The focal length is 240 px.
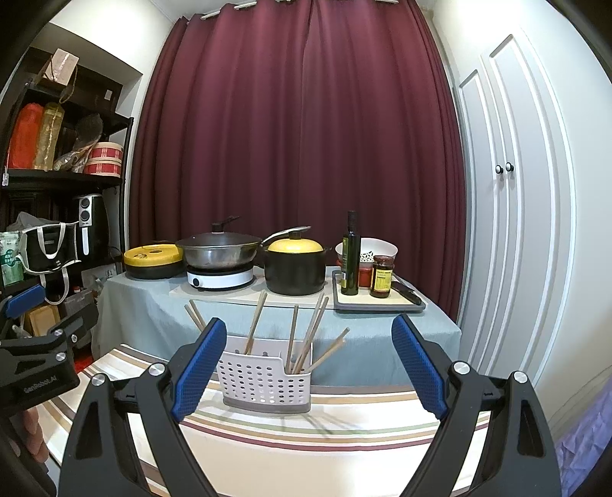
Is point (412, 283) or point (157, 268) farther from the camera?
point (412, 283)

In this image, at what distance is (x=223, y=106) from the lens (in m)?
1.017

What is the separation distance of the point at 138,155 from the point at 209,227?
0.643 m

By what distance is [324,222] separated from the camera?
107.8cm

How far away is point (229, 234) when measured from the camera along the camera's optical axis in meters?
0.817

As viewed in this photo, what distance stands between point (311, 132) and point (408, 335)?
1083 mm

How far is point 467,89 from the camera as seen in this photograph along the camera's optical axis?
743 millimetres

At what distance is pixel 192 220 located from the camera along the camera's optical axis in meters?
1.098

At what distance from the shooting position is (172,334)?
0.640 m

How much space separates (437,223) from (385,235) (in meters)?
0.269

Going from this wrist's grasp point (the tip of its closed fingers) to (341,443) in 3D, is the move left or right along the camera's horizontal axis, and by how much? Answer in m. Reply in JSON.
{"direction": "right", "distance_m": 0.056}

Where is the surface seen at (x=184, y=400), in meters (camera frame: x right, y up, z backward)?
(-0.045, -0.052, -0.065)

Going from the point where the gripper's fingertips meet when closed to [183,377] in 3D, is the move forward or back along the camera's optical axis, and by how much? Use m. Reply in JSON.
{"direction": "back", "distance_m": 0.059}

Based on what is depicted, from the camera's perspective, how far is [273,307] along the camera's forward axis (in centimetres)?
70.0

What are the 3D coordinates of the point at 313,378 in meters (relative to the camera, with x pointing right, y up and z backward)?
(0.013, -0.334, -0.595)

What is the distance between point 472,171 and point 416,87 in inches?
19.21

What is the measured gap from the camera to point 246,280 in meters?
0.813

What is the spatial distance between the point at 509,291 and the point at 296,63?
141.5cm

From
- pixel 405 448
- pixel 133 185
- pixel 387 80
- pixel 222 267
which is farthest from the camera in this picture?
pixel 133 185

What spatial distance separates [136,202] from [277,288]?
0.992 meters

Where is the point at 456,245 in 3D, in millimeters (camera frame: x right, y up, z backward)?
(638, 57, -876)

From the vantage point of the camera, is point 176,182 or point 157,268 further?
point 176,182

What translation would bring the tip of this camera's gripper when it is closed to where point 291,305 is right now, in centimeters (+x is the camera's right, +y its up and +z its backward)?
(-5.5, -10.8, -58.4)

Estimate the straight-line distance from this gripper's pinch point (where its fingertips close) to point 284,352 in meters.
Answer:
0.349

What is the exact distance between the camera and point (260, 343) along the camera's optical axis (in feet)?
1.444

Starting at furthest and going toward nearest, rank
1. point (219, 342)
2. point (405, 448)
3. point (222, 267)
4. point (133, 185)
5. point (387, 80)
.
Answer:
1. point (133, 185)
2. point (387, 80)
3. point (222, 267)
4. point (405, 448)
5. point (219, 342)

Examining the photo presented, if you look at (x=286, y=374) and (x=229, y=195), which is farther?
(x=229, y=195)
